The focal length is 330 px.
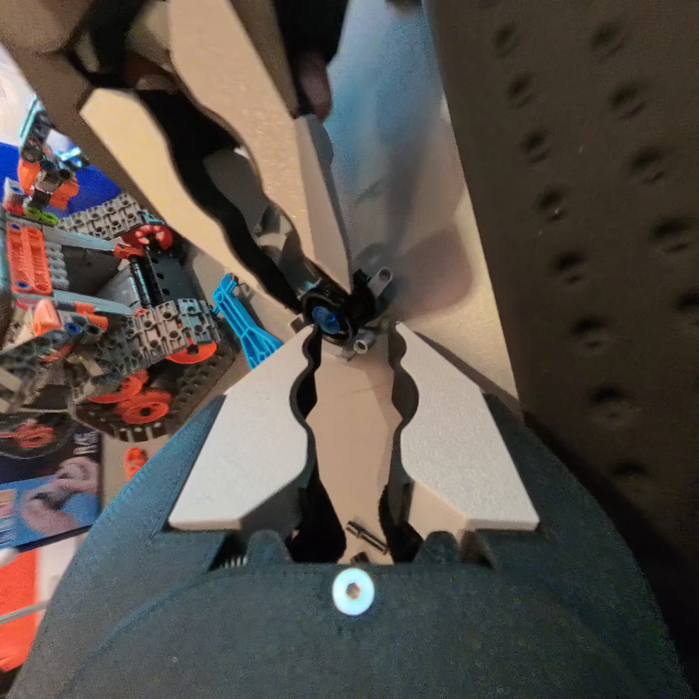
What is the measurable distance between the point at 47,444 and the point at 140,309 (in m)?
0.228

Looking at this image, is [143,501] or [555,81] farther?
[555,81]

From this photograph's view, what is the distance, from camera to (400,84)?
0.565 feet

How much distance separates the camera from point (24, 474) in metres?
0.318

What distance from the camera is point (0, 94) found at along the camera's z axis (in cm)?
27.9

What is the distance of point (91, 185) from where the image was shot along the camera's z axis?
1.178ft

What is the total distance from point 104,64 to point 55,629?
0.149m

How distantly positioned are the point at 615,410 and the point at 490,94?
4.63 inches

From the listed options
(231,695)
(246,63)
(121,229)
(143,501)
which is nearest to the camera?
(231,695)

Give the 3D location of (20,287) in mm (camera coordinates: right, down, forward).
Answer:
(-173, -33, 181)

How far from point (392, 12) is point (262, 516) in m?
0.239

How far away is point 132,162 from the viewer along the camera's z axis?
0.415 ft

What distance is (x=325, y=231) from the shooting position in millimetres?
125

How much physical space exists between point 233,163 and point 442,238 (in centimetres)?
10.1

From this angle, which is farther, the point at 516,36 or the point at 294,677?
the point at 516,36

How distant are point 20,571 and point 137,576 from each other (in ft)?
5.875

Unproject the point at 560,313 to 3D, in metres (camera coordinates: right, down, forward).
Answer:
(0.068, -0.011, 0.106)

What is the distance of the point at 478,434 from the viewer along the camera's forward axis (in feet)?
0.259

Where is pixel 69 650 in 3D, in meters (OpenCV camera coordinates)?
(-0.039, 0.042, 0.046)

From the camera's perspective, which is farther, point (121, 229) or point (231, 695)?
point (121, 229)

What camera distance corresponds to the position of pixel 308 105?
105 mm

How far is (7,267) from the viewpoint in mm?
179

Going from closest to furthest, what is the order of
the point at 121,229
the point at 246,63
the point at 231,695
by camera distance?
the point at 231,695 < the point at 246,63 < the point at 121,229
